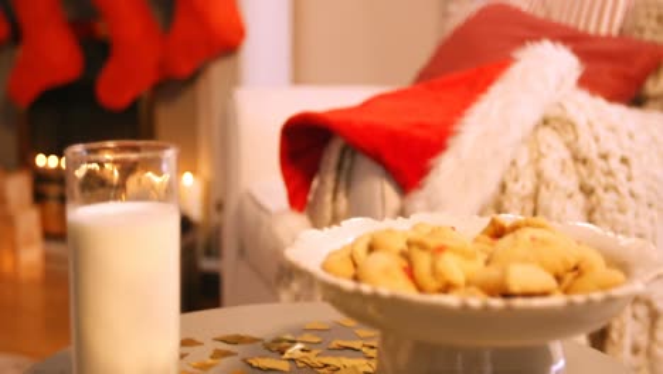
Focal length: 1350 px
### How long is it, the pile of cookies?
[A] 0.41 meters [B] 0.23 meters
[B]

### Give me the depth of the santa hat at (437,129).
[A] 1.53 meters [B] 0.96 meters
[A]

